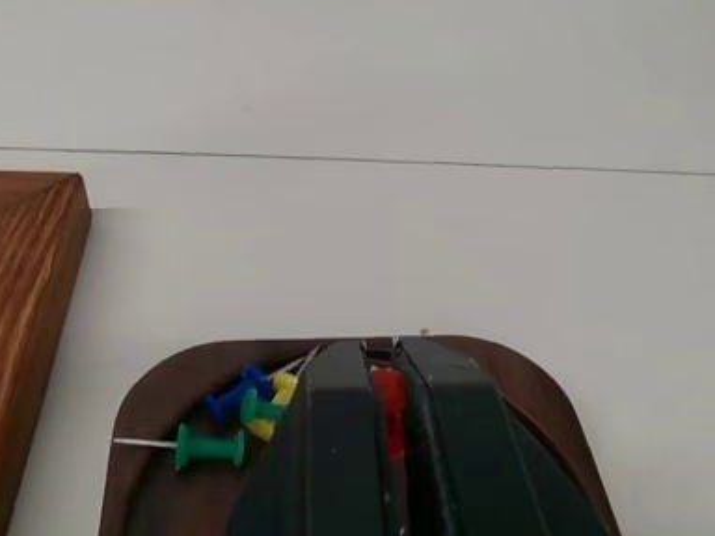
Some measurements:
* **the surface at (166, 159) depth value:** 21.1 cm
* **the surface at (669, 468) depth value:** 15.7 cm
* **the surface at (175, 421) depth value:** 13.9 cm
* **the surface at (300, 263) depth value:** 18.8 cm
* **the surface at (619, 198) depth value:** 22.2 cm
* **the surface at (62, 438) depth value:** 14.5 cm
